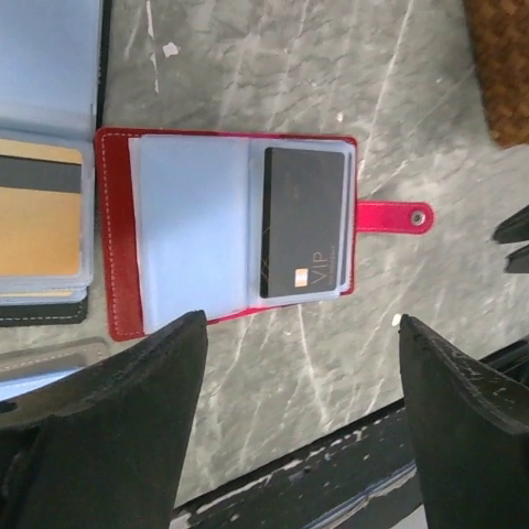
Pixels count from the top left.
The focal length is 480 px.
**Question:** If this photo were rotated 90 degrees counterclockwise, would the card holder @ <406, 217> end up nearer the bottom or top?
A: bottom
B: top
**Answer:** B

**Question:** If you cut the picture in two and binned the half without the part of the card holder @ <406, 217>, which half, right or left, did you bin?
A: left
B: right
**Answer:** A

